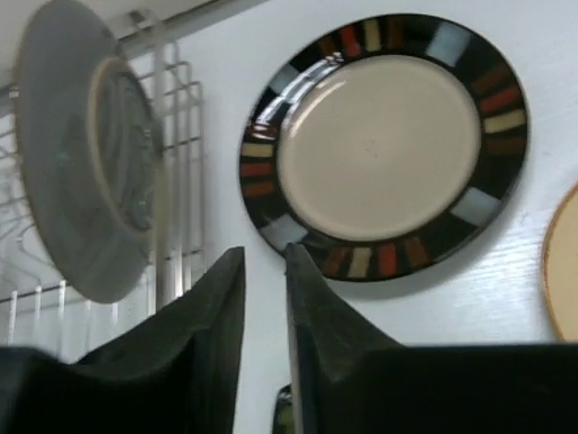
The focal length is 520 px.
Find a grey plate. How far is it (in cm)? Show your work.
Pixel: (88, 127)
Opposite edges: (69, 0), (112, 300)
Size in pixels = √((112 − 69)² + (300 − 0)²) = 303 px
Real size ≈ 20.3 cm
Distance = focal length × real size ÷ size in pixels = 520 × 20.3 ÷ 303 = 34.8 cm
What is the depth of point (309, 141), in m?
0.431
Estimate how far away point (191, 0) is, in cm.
57.9
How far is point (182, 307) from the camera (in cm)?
9.7
